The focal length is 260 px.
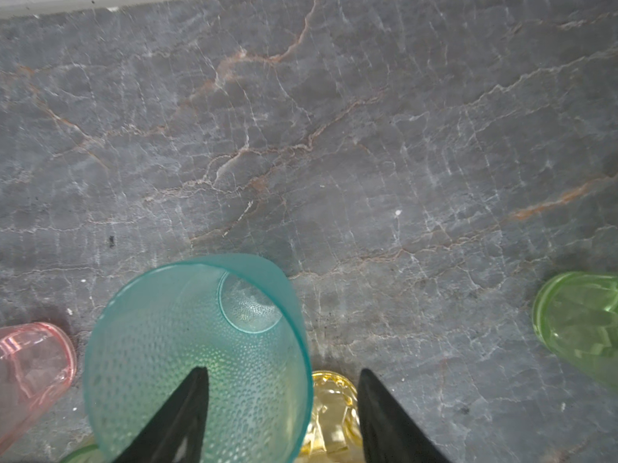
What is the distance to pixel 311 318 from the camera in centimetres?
19.8

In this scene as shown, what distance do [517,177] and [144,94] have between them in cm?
28.2

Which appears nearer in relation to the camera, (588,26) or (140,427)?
(140,427)

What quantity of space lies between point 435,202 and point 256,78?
15.8 centimetres

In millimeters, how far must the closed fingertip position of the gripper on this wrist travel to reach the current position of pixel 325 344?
110

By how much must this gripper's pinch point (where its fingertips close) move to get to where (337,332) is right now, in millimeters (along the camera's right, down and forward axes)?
(29, 20, 104)

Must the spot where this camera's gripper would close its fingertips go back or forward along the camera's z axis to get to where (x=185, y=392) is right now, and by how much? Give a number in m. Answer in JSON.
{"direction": "back", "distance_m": 0.017}

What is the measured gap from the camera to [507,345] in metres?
0.204

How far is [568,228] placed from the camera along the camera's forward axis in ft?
0.666

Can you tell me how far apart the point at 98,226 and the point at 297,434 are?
0.205m

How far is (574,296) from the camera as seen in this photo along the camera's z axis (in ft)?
0.583

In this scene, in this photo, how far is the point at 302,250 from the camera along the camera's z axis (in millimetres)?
197

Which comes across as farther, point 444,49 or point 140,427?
point 444,49

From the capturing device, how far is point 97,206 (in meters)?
0.190

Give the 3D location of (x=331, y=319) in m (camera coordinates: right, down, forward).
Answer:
(0.015, 0.062, 0.199)

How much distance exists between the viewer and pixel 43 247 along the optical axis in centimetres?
19.0

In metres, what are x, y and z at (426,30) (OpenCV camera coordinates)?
(0.083, -0.135, 0.196)

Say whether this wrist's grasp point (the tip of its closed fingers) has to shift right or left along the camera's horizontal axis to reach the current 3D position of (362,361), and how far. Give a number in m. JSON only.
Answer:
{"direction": "right", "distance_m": 0.048}

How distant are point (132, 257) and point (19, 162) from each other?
0.117m

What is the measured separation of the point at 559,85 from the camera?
0.657ft

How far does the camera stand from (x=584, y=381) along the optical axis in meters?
0.206

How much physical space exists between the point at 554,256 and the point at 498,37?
5.93 inches

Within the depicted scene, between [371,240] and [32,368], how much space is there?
27.3 centimetres

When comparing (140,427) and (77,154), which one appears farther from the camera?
(77,154)

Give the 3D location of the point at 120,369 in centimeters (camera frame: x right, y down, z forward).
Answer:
(-7.0, 4.8, 9.0)
